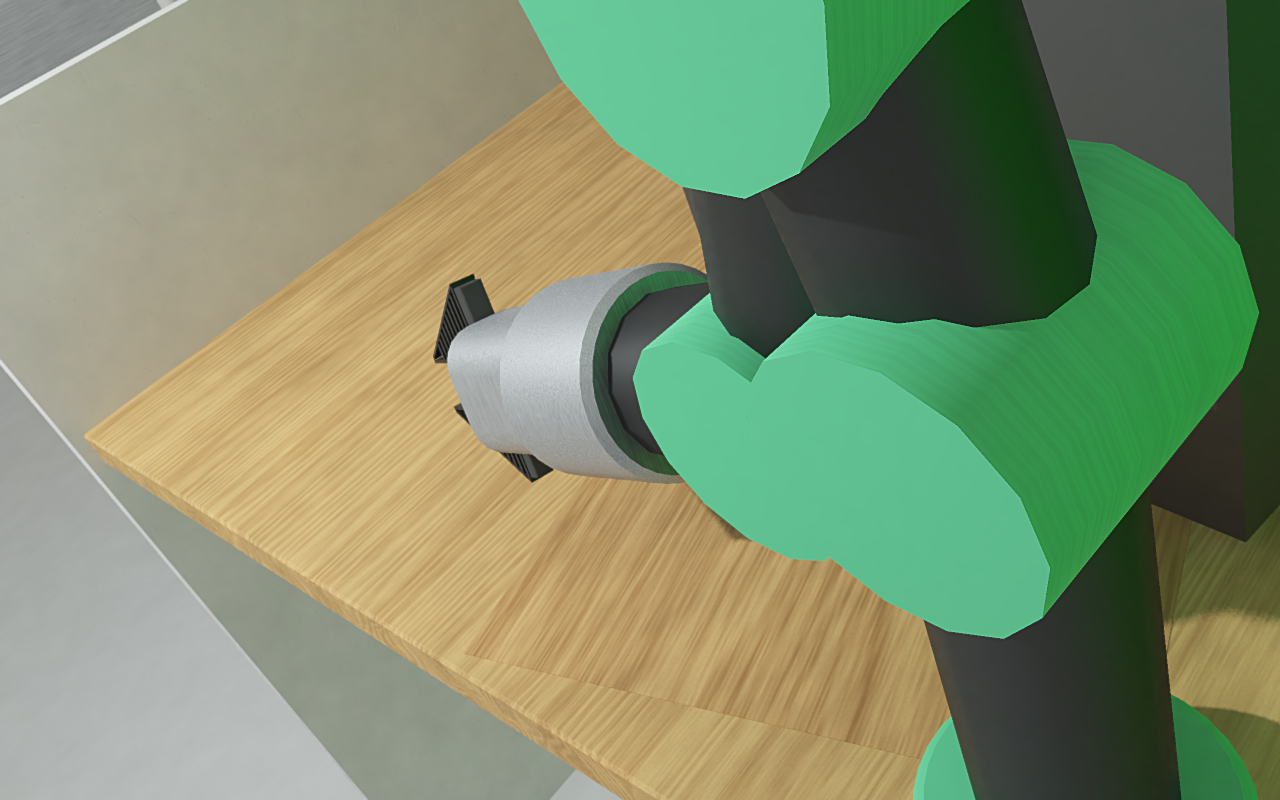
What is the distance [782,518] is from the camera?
0.31 m

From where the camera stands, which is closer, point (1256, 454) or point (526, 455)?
point (1256, 454)

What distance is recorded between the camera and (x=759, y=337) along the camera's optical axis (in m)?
0.27

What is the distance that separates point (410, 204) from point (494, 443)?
57.0cm

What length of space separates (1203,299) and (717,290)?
10.6cm

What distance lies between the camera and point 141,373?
0.86 meters

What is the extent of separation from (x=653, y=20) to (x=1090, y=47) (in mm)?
217

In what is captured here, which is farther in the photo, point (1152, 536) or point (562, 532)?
point (562, 532)

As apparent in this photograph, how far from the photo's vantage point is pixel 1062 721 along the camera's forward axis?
27.2cm

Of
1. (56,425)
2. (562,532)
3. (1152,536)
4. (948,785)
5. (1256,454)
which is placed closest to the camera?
(1152,536)

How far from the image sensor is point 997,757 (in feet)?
0.97

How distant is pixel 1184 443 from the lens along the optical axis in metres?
0.42

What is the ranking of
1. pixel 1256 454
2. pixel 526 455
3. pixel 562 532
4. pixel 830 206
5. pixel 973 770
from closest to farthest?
pixel 830 206 → pixel 973 770 → pixel 1256 454 → pixel 526 455 → pixel 562 532

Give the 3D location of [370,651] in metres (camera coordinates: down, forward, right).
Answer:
(0.238, 1.068, -0.255)

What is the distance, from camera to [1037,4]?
35.5 cm

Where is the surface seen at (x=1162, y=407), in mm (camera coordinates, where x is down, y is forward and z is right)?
(1, 220, 102)

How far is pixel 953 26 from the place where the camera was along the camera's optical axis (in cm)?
18.7

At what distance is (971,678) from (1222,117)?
182mm

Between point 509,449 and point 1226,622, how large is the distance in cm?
27.3

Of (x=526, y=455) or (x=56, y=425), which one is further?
(x=56, y=425)

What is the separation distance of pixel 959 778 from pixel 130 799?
1.47 m

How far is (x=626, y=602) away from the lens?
514 mm

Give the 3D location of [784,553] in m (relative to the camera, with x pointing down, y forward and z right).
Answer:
(0.043, 0.319, 0.041)
